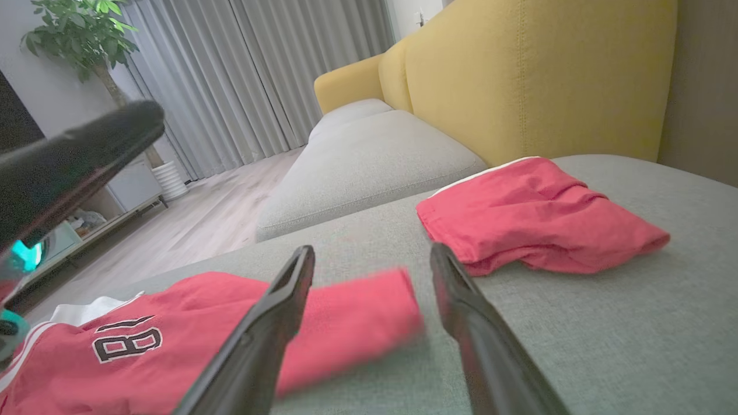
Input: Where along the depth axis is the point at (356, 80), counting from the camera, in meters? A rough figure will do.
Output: 2.7 metres
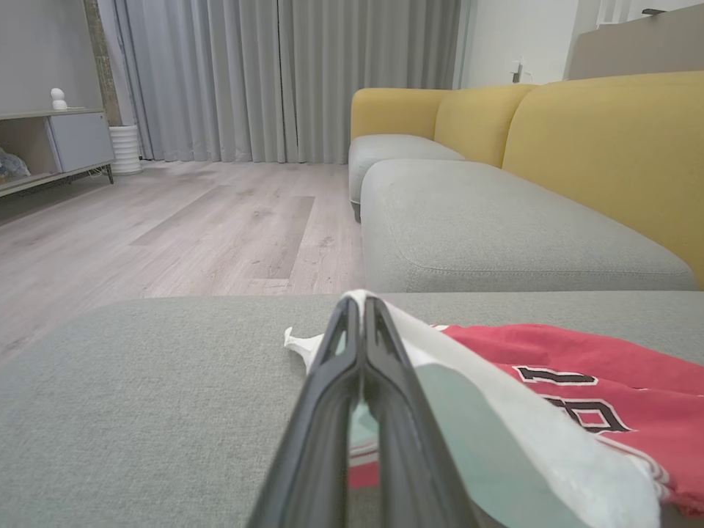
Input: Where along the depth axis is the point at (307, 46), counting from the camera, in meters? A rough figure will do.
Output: 3.2 metres
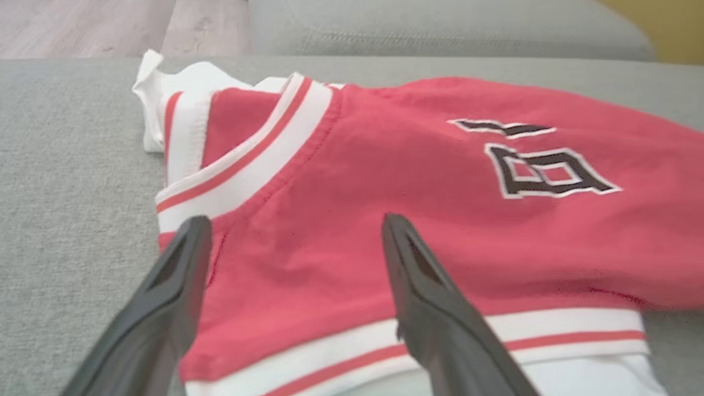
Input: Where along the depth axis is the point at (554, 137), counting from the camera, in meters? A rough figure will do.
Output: 0.2 metres
